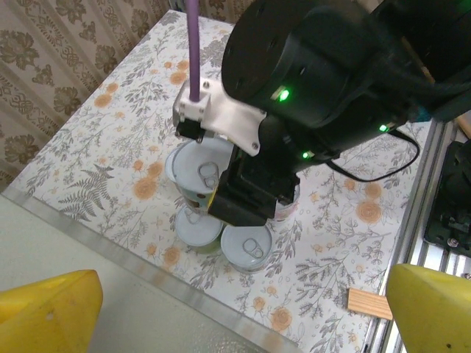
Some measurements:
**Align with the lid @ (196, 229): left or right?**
Looks like left.

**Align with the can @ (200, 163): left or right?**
Looks like left.

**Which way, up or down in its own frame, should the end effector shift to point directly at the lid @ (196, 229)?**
It's down.

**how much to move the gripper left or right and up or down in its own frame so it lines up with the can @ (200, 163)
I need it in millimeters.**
The gripper should go 45 mm to the left and 56 mm down.

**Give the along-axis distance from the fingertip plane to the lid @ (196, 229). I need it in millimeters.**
It's 284 mm.

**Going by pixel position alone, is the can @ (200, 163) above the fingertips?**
Yes.

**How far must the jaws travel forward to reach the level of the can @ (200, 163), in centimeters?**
Close to 22.9 cm.

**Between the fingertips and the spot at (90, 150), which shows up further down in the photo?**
In the photo, the fingertips appear further down.

